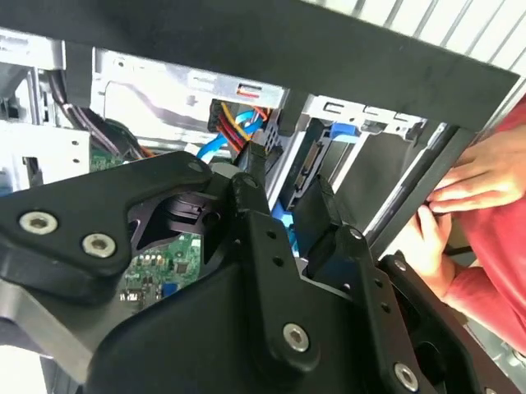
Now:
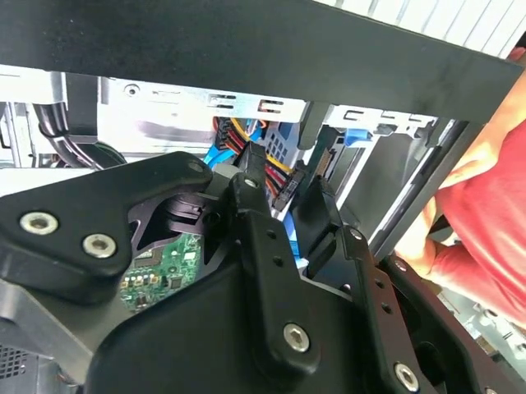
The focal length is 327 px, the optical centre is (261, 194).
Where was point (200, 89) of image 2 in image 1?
[182, 67]
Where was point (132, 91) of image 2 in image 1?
[121, 64]
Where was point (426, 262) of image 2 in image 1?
[442, 282]
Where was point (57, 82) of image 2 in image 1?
[58, 49]
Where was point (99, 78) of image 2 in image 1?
[93, 48]
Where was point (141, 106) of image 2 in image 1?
[129, 78]
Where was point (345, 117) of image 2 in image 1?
[325, 109]
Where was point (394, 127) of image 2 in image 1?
[383, 126]
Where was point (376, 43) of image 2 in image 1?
[351, 38]
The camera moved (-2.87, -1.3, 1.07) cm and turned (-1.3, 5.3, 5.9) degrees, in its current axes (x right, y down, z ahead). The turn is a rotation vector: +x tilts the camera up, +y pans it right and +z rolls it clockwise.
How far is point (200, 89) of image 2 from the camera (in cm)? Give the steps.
In image 1: (182, 67)
Lens distortion: small
Without the rotation = (182, 67) rotated by (1.3, -5.3, -5.9) degrees = (135, 65)
Shift in x = 135 − 200 = -65 px
Pixels from centre = 135 − 261 = -126 px
Depth = (focal length × move right − pixels from centre × move ahead) ÷ shift = (327 × (-2.87) − (-126) × 1.07) ÷ (-65) = (-938.49 − (-134.82)) ÷ (-65) = -803.67 ÷ (-65) = 12.4 cm
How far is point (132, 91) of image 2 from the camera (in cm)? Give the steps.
In image 1: (121, 64)
Lens distortion: small
Without the rotation = (121, 64) rotated by (1.3, -5.3, -5.9) degrees = (68, 66)
Shift in x = 68 − 132 = -64 px
Pixels from centre = 68 − 261 = -193 px
Depth = (focal length × move right − pixels from centre × move ahead) ÷ shift = (327 × (-2.87) − (-193) × 1.07) ÷ (-64) = (-938.49 − (-206.51)) ÷ (-64) = -731.98 ÷ (-64) = 11.4 cm
